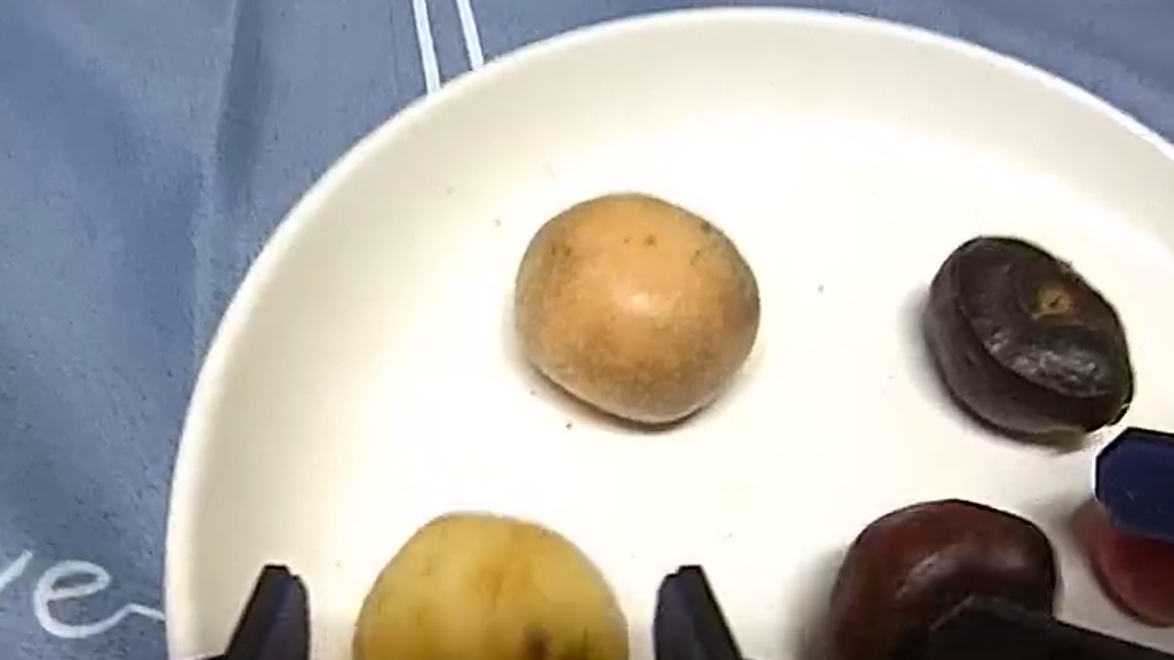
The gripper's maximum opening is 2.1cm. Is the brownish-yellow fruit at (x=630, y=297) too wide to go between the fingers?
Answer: yes
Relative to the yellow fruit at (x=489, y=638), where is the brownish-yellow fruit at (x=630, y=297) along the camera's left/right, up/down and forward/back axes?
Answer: right by 2.5cm, then up by 4.5cm, then forward by 4.7cm
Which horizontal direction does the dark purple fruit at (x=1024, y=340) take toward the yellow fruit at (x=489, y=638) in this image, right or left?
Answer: left
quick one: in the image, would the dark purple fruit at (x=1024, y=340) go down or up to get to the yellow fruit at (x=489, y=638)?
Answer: down
